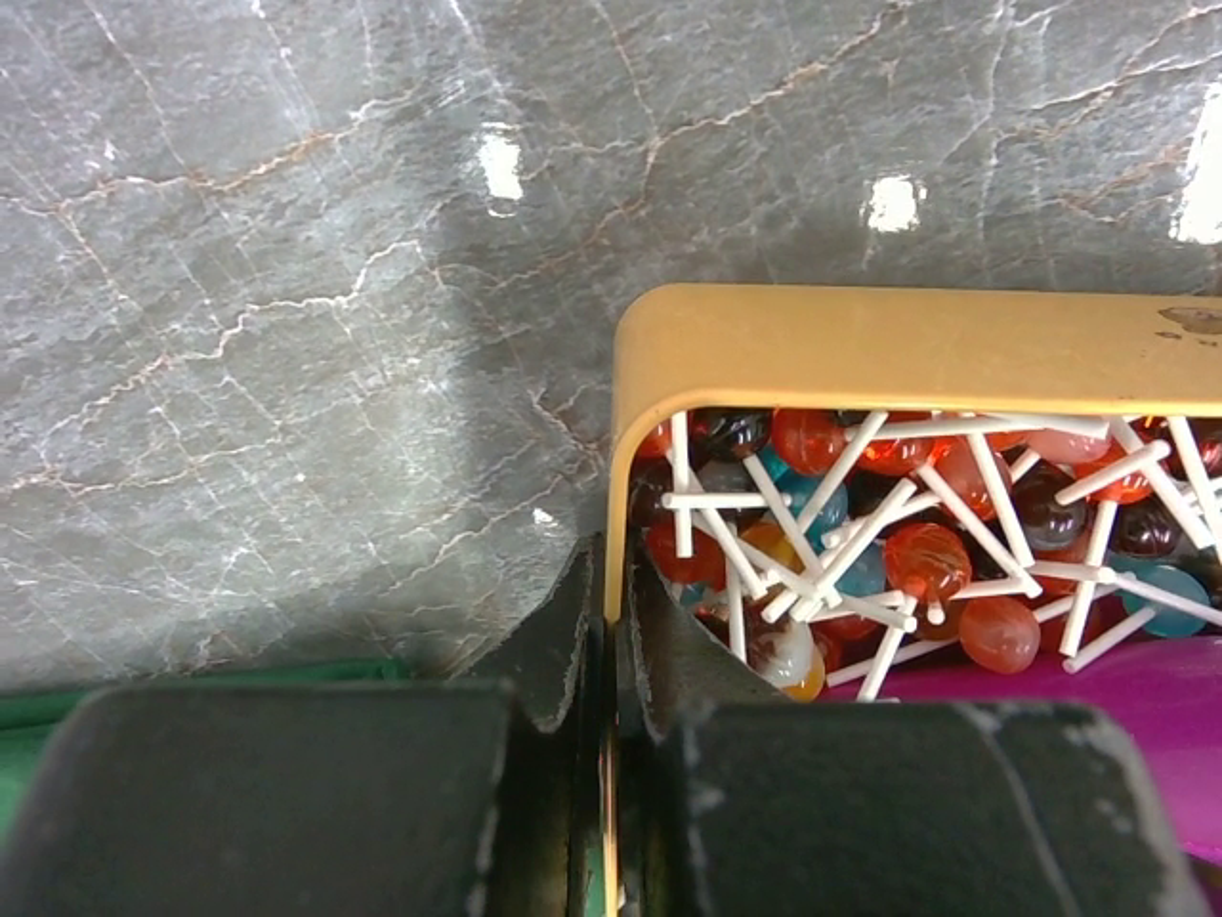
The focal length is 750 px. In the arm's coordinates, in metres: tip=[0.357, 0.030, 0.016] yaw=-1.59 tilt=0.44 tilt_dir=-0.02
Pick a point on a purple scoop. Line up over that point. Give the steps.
Purple scoop: pixel (1159, 686)
Where the gripper would land: (614, 538)
Offset right in the picture ≈ 0.097 m
Offset up in the picture ≈ -0.012 m
Picture right, in the arm's axes = (cos(yaw), sin(yaw)) = (cos(-1.59), sin(-1.59)) = (-0.019, -1.000)
Picture up, in the arm's axes = (-sin(yaw), cos(yaw)) = (1.000, -0.019)
Move = offset right · picture right + offset up · picture up = 0.097 · (-0.019, -1.000) + (-0.012) · (1.000, -0.019) = (-0.014, -0.097) m
Target = tip + move = (0.357, 0.030) + (-0.014, -0.097) = (0.343, -0.067) m
Distance to move = √((-0.014)² + (-0.097)²) = 0.098 m
Lined up already (within 0.02 m)? 0.098 ≥ 0.02, so no
